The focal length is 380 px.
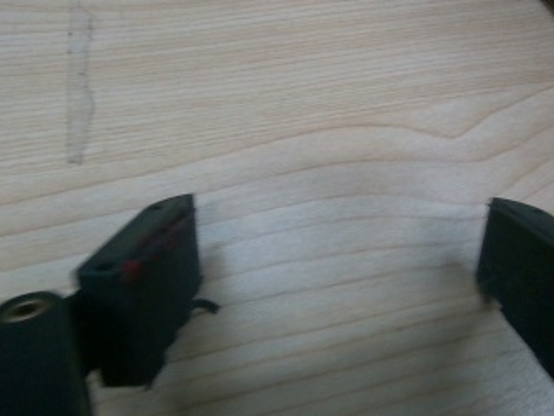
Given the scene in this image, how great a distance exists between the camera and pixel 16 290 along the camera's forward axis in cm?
10.6

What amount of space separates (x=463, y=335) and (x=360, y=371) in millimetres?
29

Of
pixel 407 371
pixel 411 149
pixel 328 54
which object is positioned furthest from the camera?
pixel 328 54

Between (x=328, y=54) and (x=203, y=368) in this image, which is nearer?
(x=203, y=368)

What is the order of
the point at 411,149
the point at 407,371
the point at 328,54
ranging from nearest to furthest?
the point at 407,371 → the point at 411,149 → the point at 328,54

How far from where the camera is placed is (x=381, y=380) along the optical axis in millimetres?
90

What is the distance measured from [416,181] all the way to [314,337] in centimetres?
5.7

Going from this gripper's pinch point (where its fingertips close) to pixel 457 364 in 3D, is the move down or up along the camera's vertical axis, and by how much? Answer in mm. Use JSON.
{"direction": "down", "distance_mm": 32}

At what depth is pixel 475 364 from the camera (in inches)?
3.56

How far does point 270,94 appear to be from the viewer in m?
0.133

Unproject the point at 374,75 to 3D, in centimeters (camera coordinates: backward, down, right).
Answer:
(-13.5, -4.8, 3.6)

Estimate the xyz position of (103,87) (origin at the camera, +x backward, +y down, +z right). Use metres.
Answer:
(-0.138, -0.043, -0.062)

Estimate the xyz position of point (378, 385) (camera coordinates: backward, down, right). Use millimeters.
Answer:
(-90, 43, 25)

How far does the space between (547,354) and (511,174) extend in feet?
0.216

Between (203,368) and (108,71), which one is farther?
(108,71)

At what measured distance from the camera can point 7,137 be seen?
130mm

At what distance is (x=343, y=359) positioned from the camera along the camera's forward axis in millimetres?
93

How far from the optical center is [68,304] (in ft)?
0.216

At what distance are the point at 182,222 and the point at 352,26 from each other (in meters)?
0.109

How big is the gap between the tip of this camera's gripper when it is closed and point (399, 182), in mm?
25

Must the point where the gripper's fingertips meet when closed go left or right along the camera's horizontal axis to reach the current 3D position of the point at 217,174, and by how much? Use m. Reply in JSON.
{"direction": "left", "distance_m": 0.037}

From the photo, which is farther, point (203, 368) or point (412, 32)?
point (412, 32)

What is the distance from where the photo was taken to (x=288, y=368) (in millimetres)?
93

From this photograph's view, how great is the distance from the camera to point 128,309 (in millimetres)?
66

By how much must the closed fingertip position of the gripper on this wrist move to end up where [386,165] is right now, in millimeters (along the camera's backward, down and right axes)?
(-5, -21, 17)

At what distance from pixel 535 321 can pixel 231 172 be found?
0.088 meters

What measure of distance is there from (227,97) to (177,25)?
0.044 meters
